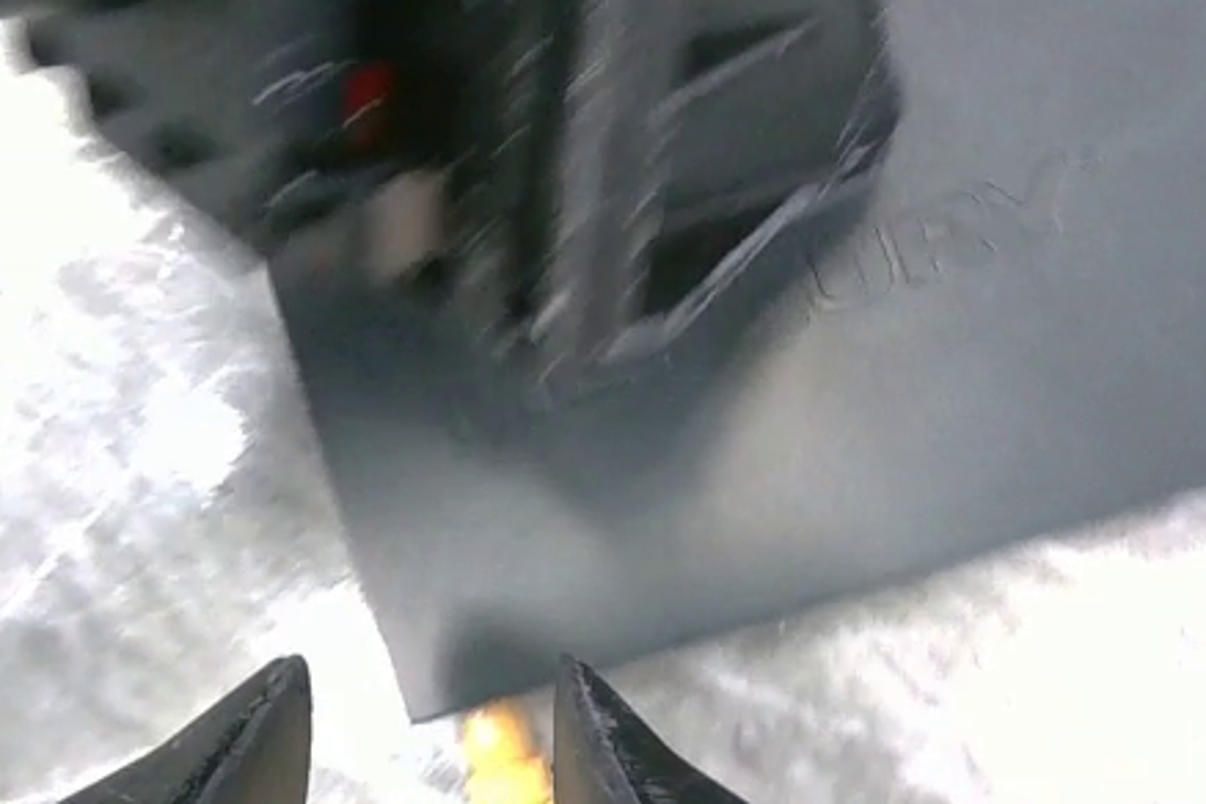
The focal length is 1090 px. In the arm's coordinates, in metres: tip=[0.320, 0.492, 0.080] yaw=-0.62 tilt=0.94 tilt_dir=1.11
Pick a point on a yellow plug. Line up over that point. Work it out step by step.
Yellow plug: pixel (508, 772)
Where the gripper would land: (483, 670)
Gap right in the image ≈ 0.002 m
Gap up in the image ≈ -0.018 m
Image right, in the arm's axes = (cos(yaw), sin(yaw)) = (cos(-0.62), sin(-0.62)) = (0.814, -0.581)
Image up, in the arm's axes = (-sin(yaw), cos(yaw)) = (0.581, 0.814)
Move = gap right × image right + gap up × image up = 0.002 × (0.814, -0.581) + (-0.018) × (0.581, 0.814) = (-0.009, -0.016) m
Goal = tip + move = (0.320, 0.492) + (-0.009, -0.016) = (0.311, 0.476) m
Length of the move = √((-0.009)² + (-0.016)²) = 0.018 m
Lined up before the move (within 0.02 m)? 0.018 < 0.02, so yes
